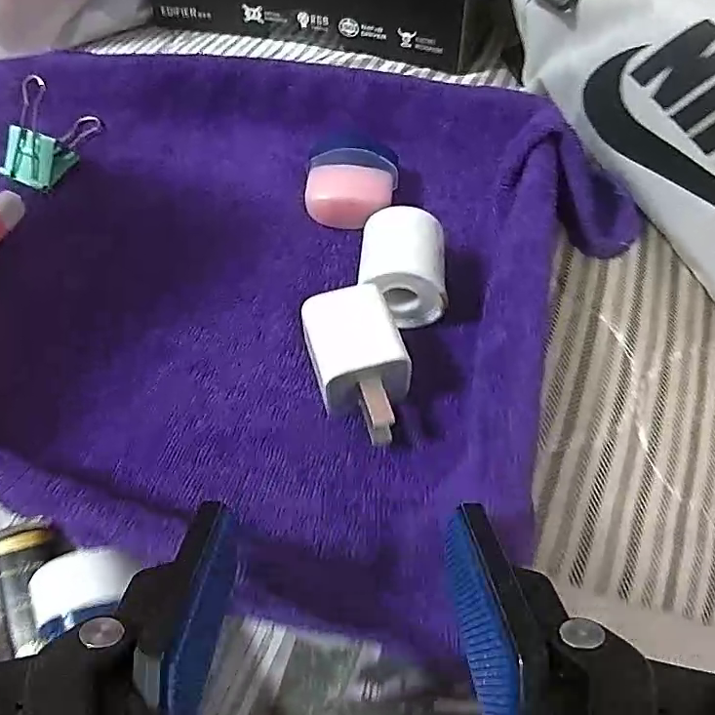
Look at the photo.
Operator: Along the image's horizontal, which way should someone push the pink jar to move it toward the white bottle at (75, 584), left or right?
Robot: left
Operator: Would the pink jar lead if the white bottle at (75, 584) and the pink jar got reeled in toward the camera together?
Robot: no
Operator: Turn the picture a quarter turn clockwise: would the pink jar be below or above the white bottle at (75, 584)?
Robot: below
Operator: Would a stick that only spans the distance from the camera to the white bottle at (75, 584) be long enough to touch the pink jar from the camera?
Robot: no
